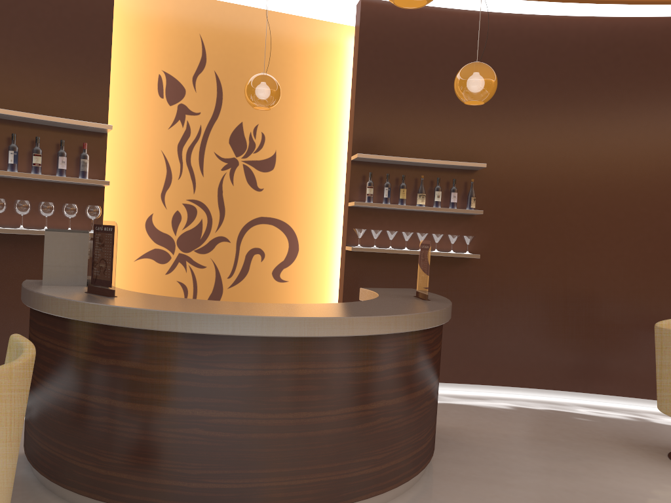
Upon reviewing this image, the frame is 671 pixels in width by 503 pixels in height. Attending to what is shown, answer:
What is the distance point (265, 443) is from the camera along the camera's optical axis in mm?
2888

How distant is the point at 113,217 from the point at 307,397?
139 inches

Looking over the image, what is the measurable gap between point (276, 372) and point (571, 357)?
393 cm

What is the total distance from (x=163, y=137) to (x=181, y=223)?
0.86m

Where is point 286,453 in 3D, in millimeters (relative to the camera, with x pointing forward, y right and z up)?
(2922, -246, -1017)

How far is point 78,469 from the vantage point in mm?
3016

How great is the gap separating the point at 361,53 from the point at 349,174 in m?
1.16

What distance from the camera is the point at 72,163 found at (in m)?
4.73

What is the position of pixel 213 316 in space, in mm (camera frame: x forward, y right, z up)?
(2782, -582, -312)

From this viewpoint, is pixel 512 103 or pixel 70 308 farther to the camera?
pixel 512 103

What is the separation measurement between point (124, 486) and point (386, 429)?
1.39 meters

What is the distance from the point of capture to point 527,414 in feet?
17.3

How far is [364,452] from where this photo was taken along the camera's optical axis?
3.13 metres

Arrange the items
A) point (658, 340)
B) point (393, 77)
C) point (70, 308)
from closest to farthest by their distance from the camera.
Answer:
point (70, 308) < point (658, 340) < point (393, 77)

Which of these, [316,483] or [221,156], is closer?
[316,483]

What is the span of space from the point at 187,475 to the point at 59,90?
333cm

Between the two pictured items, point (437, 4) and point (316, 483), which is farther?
point (437, 4)

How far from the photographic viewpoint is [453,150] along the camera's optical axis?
574 cm

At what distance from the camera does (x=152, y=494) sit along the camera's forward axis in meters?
2.88

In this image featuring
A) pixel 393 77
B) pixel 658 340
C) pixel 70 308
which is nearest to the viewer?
pixel 70 308

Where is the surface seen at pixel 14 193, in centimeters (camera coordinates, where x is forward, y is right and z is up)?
(451, -249, 45)

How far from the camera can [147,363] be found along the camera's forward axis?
9.41ft

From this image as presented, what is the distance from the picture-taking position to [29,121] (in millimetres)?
4488
